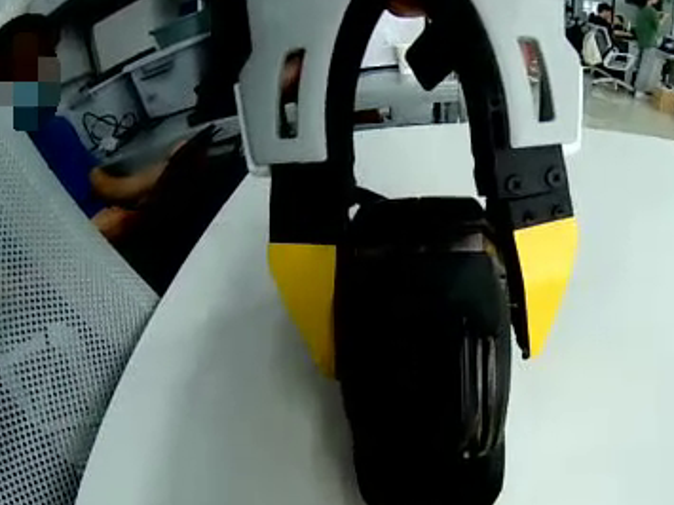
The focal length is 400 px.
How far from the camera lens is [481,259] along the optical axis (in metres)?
0.091

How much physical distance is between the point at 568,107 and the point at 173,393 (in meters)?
0.204

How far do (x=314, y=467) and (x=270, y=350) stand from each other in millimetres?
70

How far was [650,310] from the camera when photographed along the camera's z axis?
0.539 ft

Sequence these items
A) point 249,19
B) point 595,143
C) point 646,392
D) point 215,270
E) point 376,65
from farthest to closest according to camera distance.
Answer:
point 376,65 → point 595,143 → point 215,270 → point 646,392 → point 249,19

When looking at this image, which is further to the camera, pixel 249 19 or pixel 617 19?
pixel 617 19

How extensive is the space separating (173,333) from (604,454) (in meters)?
0.227

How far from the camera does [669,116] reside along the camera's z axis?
2933 millimetres

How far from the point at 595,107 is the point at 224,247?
12.751ft

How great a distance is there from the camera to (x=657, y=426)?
0.371 ft

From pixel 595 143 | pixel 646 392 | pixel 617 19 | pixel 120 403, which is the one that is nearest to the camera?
pixel 646 392

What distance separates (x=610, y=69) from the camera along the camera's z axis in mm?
3765

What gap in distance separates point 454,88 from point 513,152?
858 mm

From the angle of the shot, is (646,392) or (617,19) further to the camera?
(617,19)

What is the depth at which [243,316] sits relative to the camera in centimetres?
22.0

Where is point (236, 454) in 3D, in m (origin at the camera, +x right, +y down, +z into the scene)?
(-0.045, 0.080, 0.148)

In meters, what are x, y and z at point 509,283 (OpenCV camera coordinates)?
(0.053, 0.009, 0.115)

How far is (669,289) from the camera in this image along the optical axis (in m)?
0.174

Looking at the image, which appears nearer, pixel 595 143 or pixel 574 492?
pixel 574 492

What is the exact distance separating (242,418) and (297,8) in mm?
156

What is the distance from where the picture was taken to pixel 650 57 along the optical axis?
130.42 inches

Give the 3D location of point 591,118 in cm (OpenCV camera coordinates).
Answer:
(197.9, -122.3, 272.8)

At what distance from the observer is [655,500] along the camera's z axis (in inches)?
3.51
